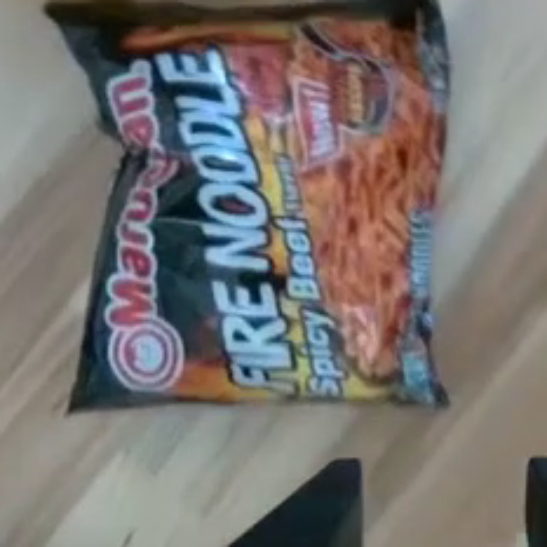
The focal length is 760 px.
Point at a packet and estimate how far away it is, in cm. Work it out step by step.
Pixel: (275, 104)
Edge pixels: (246, 11), (269, 397)
Apparent size = sqrt((269 - 246)^2 + (397 - 11)^2) = 387 px
Real size ≈ 11.2 cm
Depth = focal length * real size / apparent size = 760 * 11.2 / 387 = 22.0 cm
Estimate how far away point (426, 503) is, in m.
0.27
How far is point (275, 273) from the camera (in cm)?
21.4
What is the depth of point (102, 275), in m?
0.22
